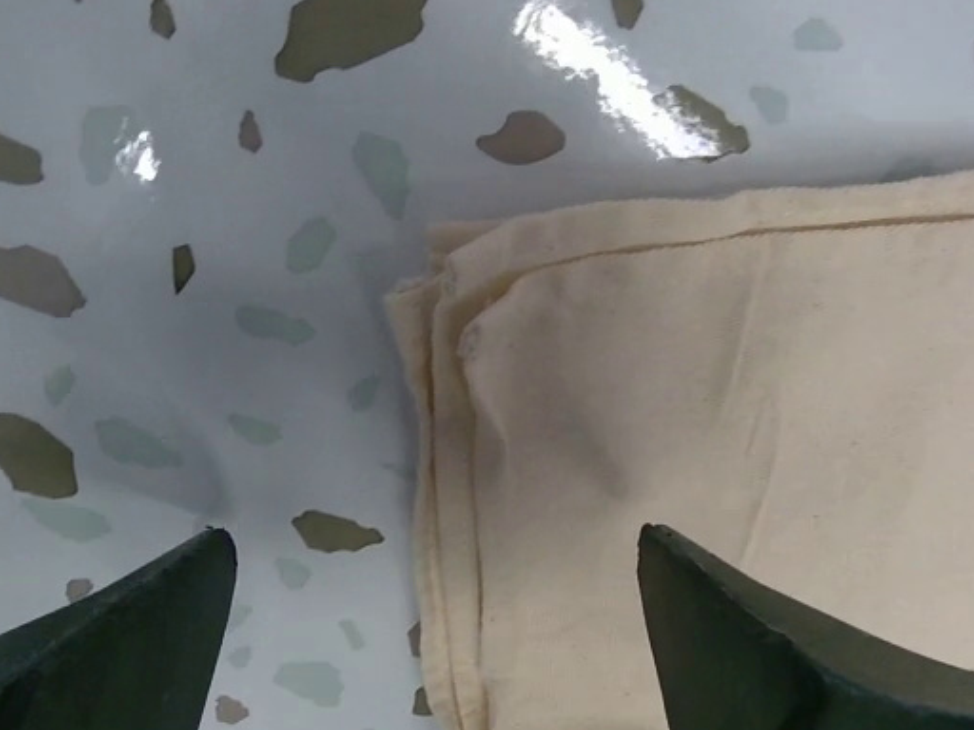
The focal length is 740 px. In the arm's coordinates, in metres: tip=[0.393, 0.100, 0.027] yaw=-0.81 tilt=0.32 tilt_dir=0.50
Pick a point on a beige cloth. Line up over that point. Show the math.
Beige cloth: at (818, 381)
Where the gripper would land: (435, 516)
Gap right in the image ≈ 0.079 m
Gap up in the image ≈ 0.025 m
Image right, in the arm's axes = (cos(yaw), sin(yaw)) = (cos(-0.81), sin(-0.81)) = (0.689, -0.724)
Image up, in the arm's axes = (-sin(yaw), cos(yaw)) = (0.724, 0.689)
Move = gap right * image right + gap up * image up = 0.079 * (0.689, -0.724) + 0.025 * (0.724, 0.689) = (0.073, -0.040) m
Target = tip + move = (0.393, 0.100) + (0.073, -0.040) = (0.466, 0.060) m
Distance to move = sqrt(0.073^2 + (-0.040)^2) = 0.083 m
Lined up before the move (within 0.02 m)? 0.083 >= 0.02, so no
